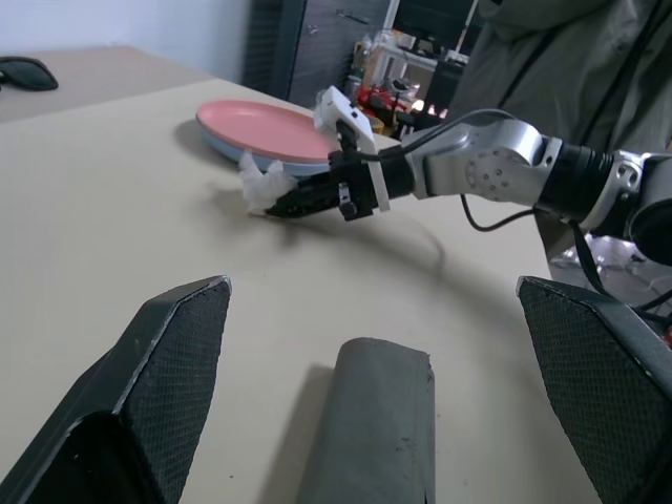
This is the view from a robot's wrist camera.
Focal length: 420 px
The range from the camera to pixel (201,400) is 82 mm.
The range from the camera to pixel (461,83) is 913 mm.
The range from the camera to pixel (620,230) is 338 mm.
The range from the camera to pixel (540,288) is 94 mm.
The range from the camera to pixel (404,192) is 392 mm.
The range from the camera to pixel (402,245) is 434 mm.
